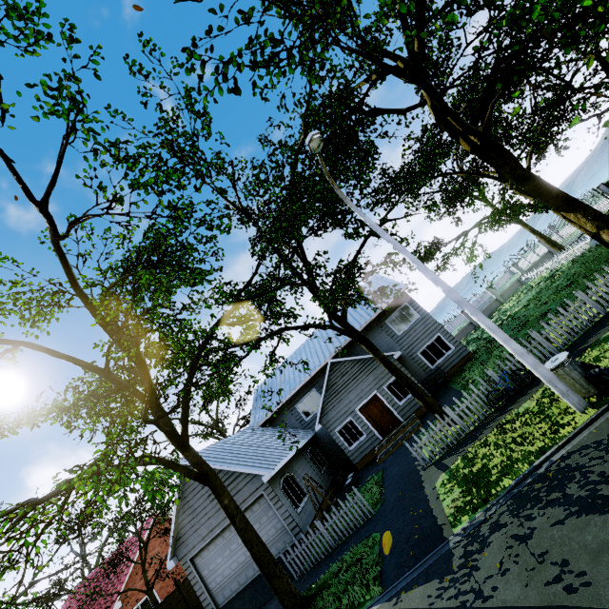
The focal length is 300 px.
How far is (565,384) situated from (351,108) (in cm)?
969

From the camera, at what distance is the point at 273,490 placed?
46.0ft

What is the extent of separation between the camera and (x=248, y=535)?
9516mm

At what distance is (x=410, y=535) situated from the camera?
8.12 metres

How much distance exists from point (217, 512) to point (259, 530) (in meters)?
2.21

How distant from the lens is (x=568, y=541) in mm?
4645

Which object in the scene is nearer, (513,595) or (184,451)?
(513,595)

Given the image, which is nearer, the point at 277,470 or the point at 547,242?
the point at 277,470

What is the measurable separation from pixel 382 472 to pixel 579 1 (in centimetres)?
1564

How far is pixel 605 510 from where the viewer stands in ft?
15.1

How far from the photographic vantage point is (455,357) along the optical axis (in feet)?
65.7

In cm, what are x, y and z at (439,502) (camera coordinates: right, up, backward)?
(369, -543, -834)

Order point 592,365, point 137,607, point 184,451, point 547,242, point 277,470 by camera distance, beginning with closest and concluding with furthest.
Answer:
point 592,365 < point 184,451 < point 277,470 < point 137,607 < point 547,242

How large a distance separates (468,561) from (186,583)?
1685cm

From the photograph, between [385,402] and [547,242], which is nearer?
[385,402]

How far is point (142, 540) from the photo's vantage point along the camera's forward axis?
637 inches

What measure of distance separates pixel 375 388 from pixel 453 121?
46.6 feet

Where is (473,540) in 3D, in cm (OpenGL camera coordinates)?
(347, -486, -626)

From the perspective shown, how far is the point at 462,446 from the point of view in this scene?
10055 millimetres

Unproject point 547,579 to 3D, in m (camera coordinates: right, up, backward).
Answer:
(3.52, -3.99, -4.41)

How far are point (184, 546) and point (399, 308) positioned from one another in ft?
59.9

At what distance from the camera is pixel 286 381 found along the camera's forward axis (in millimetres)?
24266

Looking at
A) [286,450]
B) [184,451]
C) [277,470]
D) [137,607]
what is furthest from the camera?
[137,607]
